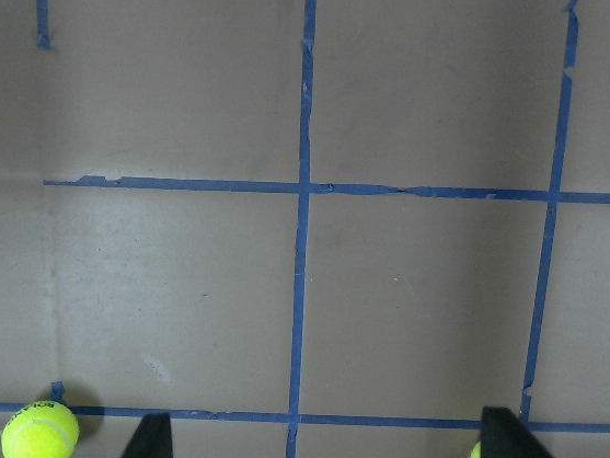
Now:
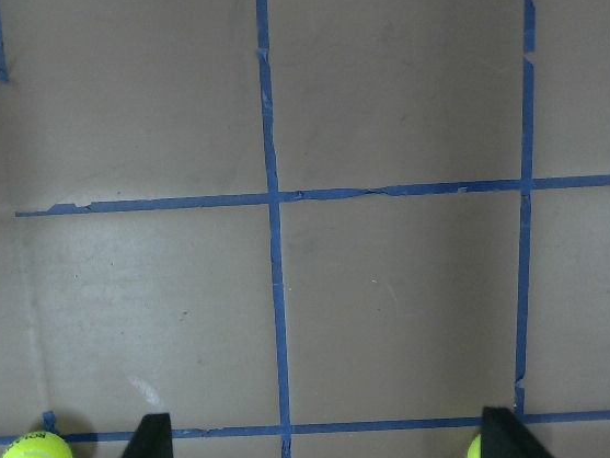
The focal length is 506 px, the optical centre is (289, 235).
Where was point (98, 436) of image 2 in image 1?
[105, 410]
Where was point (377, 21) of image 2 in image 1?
[423, 22]
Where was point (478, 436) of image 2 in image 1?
[479, 437]
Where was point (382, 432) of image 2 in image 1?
[388, 428]
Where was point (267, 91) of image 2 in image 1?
[308, 81]
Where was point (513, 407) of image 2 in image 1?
[518, 412]
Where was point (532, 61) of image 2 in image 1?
[571, 76]
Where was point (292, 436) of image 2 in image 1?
[299, 425]
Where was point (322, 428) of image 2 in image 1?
[329, 420]
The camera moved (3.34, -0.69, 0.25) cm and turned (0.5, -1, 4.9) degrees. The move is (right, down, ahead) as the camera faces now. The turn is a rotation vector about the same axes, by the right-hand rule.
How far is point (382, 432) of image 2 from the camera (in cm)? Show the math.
In image 1: (388, 428)
Lens distortion: small
Corrected for the turn = (388, 428) rotated by (-0.5, 1, -4.9) degrees = (414, 424)
Disparity in x = 414 - 382 = 32 px
Pixels from centre = 414 - 289 = 125 px
Depth = (focal length * move right - pixels from centre * move ahead) / disparity = (506 * 3.34 - 125 * 0.25) / 32 = (1690.04 - 31.25) / 32 = 1658.79 / 32 = 51.8 cm
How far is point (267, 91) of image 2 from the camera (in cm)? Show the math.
In image 1: (308, 81)
Lens distortion: small
Corrected for the turn = (308, 81) rotated by (-0.5, 1, -4.9) degrees = (304, 84)
Disparity in x = 304 - 267 = 37 px
Pixels from centre = 304 - 289 = 15 px
Depth = (focal length * move right - pixels from centre * move ahead) / disparity = (506 * 3.34 - 15 * 0.25) / 37 = (1690.04 - 3.75) / 37 = 1686.29 / 37 = 45.6 cm
